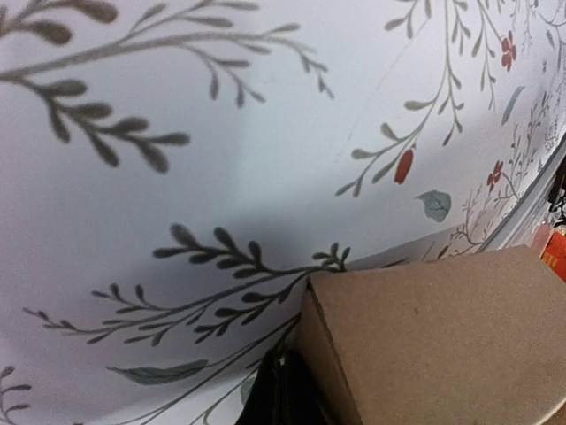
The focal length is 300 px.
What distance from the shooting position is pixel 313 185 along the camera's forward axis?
0.07 m

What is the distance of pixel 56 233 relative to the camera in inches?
1.68

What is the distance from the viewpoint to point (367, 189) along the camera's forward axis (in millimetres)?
77

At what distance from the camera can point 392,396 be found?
50mm

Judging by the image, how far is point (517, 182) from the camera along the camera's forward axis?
6.16 inches

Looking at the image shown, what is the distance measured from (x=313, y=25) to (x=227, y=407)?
8.4 centimetres

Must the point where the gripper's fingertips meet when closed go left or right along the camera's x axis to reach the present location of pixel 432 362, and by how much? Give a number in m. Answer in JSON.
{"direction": "right", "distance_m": 0.034}

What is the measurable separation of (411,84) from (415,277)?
0.05 meters

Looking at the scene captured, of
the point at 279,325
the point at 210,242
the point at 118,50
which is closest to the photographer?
the point at 118,50

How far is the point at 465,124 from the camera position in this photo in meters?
0.09

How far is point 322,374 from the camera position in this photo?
0.07 m

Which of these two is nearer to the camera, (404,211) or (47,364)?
(47,364)

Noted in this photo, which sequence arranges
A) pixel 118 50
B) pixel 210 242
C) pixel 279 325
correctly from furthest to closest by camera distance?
pixel 279 325, pixel 210 242, pixel 118 50

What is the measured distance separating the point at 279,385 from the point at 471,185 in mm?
110

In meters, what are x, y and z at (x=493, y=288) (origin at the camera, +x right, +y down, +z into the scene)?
(0.069, 0.026, 0.078)

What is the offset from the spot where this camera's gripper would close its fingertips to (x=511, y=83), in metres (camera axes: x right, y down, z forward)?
(0.102, -0.107, 0.006)

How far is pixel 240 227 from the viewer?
6.2 centimetres

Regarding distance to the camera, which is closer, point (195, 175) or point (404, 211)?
point (195, 175)

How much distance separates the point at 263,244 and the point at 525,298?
0.09 m

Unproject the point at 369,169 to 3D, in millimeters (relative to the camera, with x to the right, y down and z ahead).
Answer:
(23, -10, 74)

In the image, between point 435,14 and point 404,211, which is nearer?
point 435,14

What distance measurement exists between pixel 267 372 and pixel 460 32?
0.11m

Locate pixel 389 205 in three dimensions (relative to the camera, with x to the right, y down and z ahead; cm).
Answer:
(3.2, -0.1, 8.6)

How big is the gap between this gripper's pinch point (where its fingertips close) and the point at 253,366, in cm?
1.0

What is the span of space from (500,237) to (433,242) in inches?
5.38

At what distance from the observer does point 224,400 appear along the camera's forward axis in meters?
0.06

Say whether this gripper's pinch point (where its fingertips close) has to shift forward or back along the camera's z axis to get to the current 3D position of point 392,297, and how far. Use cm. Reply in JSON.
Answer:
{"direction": "back", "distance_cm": 1.9}
